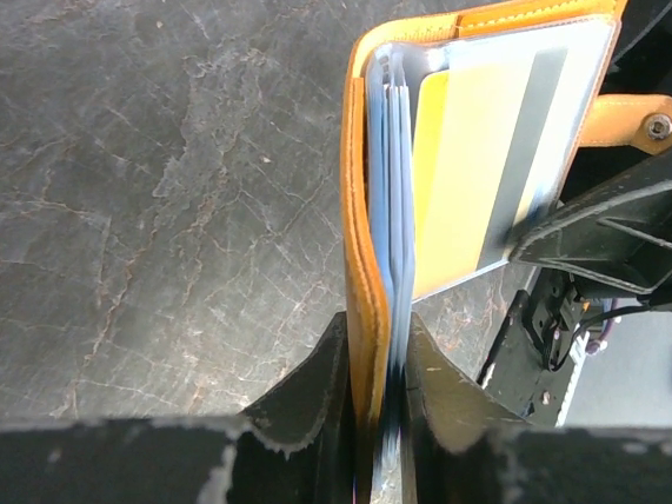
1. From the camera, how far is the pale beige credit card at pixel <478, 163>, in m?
0.141m
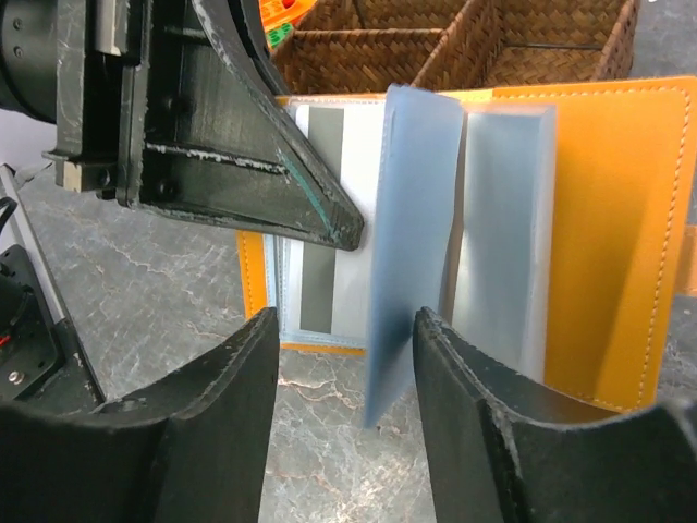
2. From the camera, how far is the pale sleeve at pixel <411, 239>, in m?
0.138m
